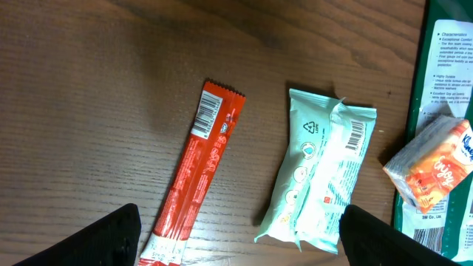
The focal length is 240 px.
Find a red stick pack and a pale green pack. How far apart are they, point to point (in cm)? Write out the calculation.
Red stick pack: at (220, 106), depth ≈ 18.0 cm
Pale green pack: at (332, 126), depth ≈ 18.4 cm
Offset across the image ≈ 8.7 cm
Depth offset = 18.4 − 18.0 = 0.4 cm
Total distance = √(offset across the image² + depth offset²) = √(8.7² + 0.4²) = 8.7 cm
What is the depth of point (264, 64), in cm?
18.9
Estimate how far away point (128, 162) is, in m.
0.180
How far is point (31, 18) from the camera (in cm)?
15.2
